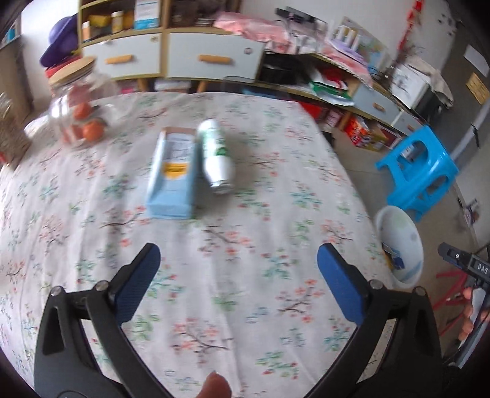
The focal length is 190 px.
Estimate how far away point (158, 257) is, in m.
0.101
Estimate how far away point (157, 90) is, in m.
0.679
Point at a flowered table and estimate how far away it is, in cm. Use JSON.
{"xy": [260, 337], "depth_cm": 14.6}
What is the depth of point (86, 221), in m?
0.167
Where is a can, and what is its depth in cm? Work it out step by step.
Pixel: (216, 156)
Edge pixels: (202, 161), (227, 152)
Apparent size = sqrt((227 - 202)^2 + (161 - 152)^2) = 27 px
True size: about 3.2 cm
Depth = focal length * true size / apparent size = 190 * 3.2 / 27 = 22.5 cm
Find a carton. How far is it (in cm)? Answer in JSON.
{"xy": [173, 178], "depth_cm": 19.1}
